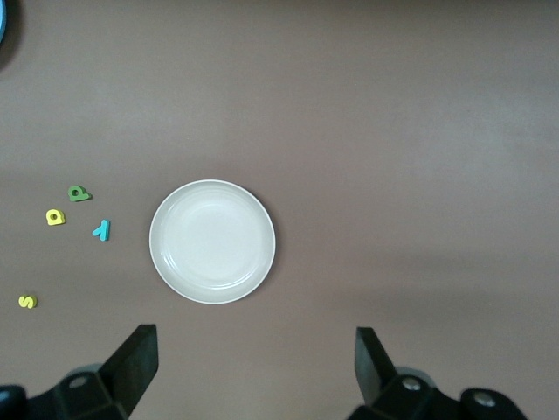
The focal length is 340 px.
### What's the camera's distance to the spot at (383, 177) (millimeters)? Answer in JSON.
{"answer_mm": 534}

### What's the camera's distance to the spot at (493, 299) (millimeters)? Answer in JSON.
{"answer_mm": 549}

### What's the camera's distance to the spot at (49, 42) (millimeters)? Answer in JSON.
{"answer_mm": 527}

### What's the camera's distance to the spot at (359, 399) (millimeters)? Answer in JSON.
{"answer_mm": 577}

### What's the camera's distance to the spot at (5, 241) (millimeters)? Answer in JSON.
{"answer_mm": 566}

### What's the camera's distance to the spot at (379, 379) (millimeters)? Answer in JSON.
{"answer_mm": 113}

